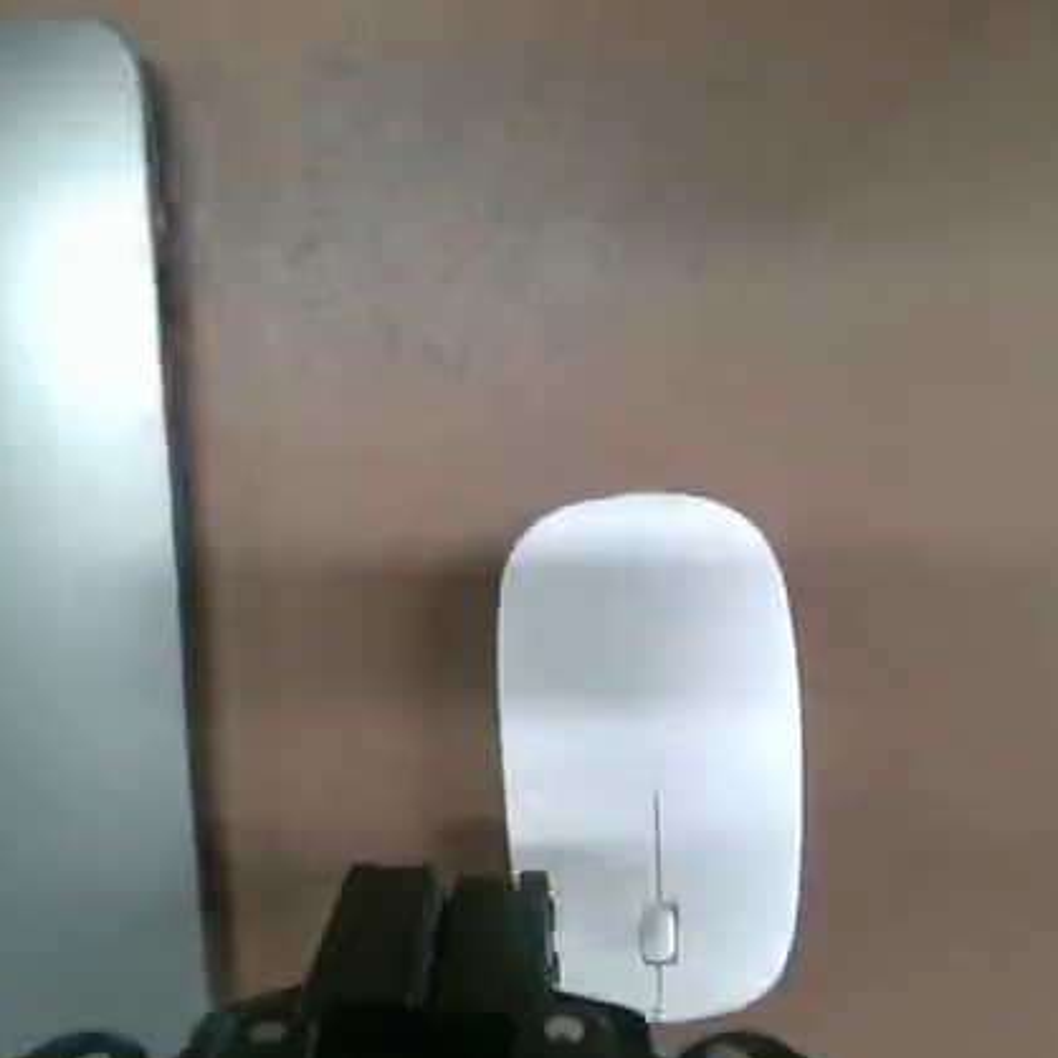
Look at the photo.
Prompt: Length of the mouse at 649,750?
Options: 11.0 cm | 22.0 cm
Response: 11.0 cm

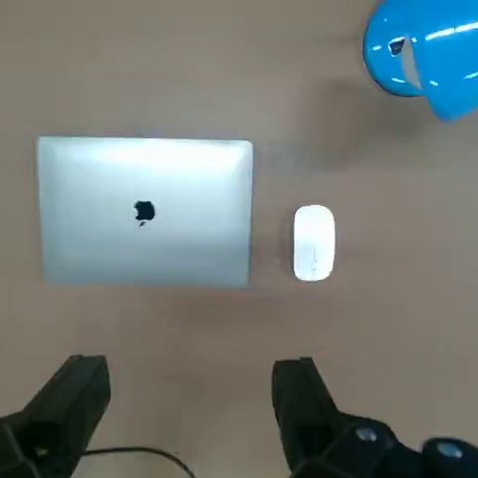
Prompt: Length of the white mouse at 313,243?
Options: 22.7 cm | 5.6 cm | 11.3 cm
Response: 11.3 cm

